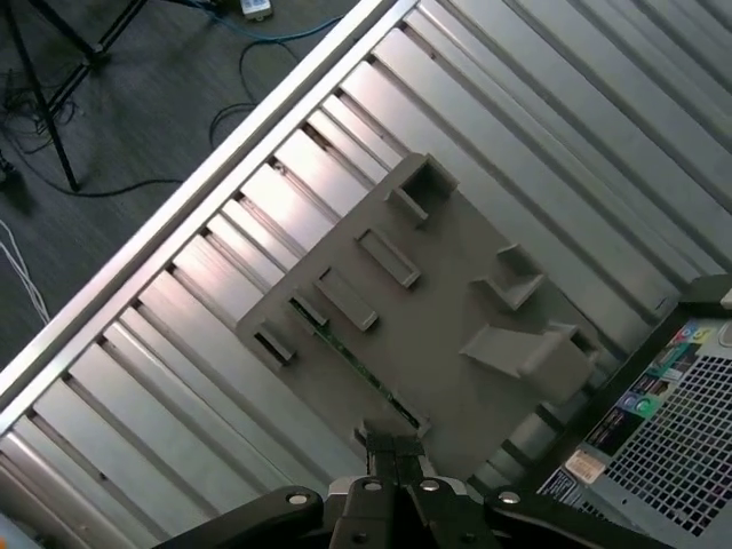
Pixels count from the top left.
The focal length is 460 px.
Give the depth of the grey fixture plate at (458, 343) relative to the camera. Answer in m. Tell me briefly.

Along the camera's viewing axis, the grey fixture plate at (458, 343) is 0.362 m out.

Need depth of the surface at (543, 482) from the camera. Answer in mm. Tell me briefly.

From the lens, the surface at (543, 482) is about 351 mm away.

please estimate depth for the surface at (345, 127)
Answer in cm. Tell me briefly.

Looking through the camera, the surface at (345, 127) is about 37.4 cm away.

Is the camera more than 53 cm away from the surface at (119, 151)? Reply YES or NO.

YES

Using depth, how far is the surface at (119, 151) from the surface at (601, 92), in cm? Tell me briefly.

Measured point to point, the surface at (119, 151) and the surface at (601, 92) are 119.1 cm apart.

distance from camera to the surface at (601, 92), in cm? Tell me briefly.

The surface at (601, 92) lies at roughly 38.2 cm from the camera.

